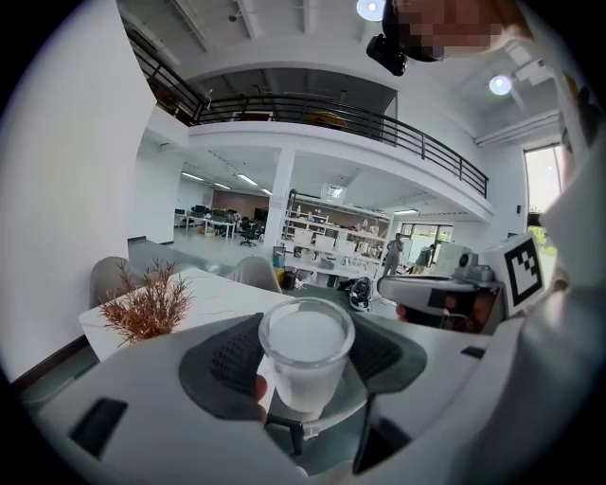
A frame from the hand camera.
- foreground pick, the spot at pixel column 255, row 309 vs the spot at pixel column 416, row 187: the spot at pixel column 255, row 309
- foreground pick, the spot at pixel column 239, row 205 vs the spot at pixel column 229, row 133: the spot at pixel column 229, row 133
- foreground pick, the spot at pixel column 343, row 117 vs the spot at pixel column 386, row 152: the spot at pixel column 386, row 152
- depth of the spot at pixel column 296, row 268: 2.4 meters
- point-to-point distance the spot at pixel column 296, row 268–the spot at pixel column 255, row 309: 1.8 meters
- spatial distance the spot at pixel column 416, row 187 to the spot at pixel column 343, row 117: 2.1 meters
